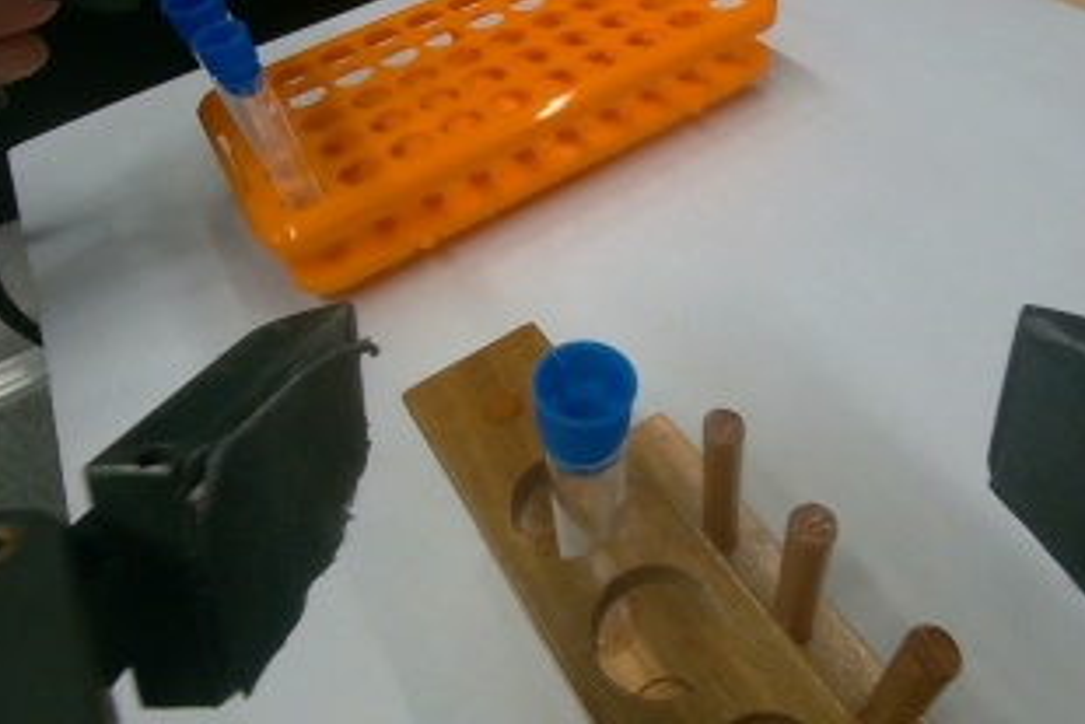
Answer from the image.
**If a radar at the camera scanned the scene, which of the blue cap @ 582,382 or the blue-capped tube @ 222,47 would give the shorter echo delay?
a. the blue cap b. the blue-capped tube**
a

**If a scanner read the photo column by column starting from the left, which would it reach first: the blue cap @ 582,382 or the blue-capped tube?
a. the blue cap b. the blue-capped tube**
b

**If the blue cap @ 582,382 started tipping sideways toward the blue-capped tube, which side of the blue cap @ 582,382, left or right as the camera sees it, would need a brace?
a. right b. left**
b

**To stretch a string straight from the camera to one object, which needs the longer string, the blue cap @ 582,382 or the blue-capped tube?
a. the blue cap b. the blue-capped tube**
b

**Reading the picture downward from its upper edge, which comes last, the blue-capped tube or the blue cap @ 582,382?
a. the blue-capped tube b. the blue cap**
b

